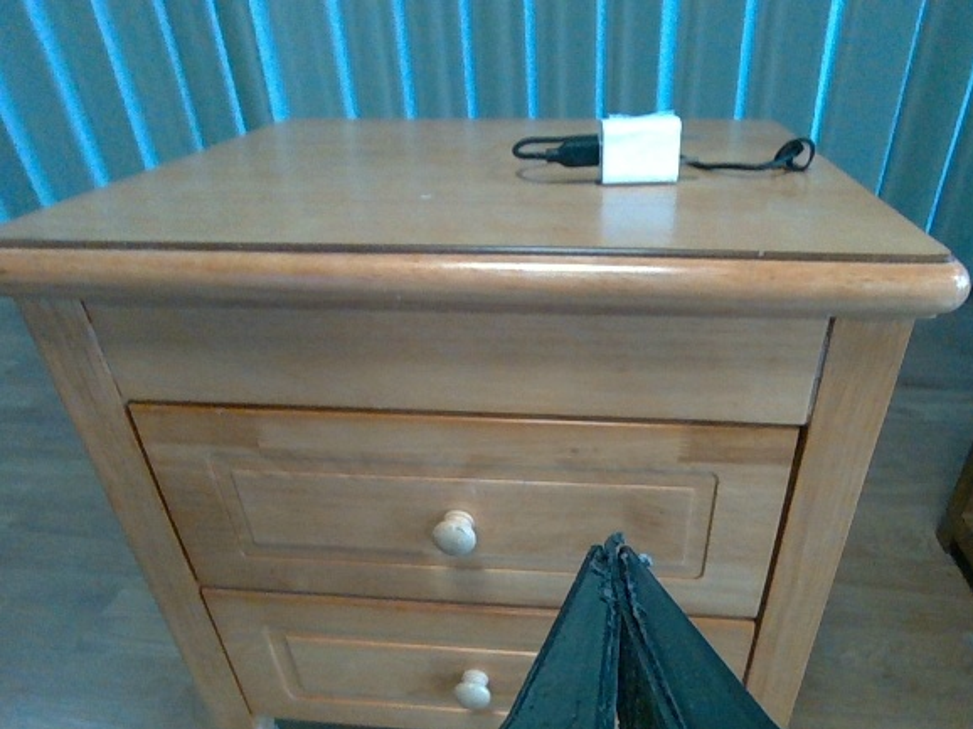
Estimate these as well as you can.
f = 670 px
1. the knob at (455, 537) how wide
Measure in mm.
24 mm
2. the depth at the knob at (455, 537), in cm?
38.4 cm
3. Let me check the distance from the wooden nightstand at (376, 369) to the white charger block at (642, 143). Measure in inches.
8.1 in
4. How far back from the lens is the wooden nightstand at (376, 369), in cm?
34.5 cm
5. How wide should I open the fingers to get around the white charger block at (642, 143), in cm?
4.7 cm
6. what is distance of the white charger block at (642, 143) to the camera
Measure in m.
0.395 m
